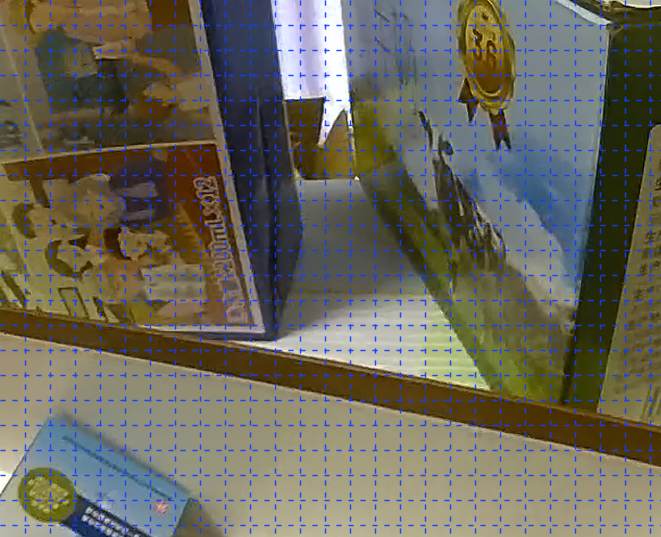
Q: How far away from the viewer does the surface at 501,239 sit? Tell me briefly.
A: It's about 28.2 centimetres away.
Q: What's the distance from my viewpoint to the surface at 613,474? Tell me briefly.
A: About 18.4 centimetres from the camera.
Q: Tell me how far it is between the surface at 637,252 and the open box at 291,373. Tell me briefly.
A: Around 11.6 centimetres.
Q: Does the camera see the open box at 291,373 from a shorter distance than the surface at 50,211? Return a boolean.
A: True
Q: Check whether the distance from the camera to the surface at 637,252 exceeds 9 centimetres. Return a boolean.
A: True
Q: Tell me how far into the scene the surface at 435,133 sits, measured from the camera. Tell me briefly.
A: It's roughly 32.1 centimetres from the lens.
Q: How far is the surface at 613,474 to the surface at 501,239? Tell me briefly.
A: About 11.8 centimetres, straight-line.
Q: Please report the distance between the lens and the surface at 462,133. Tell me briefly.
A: Depth: 29.1 centimetres.
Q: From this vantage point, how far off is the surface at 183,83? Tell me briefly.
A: Estimated at 29.4 centimetres.
